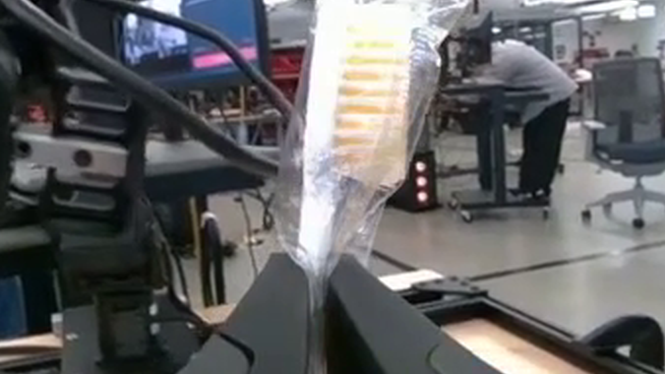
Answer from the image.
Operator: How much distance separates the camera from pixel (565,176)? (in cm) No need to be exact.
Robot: Roughly 601 centimetres from the viewpoint.
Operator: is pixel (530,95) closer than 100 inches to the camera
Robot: no
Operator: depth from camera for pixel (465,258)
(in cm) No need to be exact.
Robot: Depth: 407 centimetres.
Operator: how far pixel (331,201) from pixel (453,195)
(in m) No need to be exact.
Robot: Roughly 5.24 metres in a straight line.
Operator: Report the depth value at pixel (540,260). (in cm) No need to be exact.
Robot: Estimated at 396 centimetres.
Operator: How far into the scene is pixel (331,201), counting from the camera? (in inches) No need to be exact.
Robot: Depth: 4 inches.
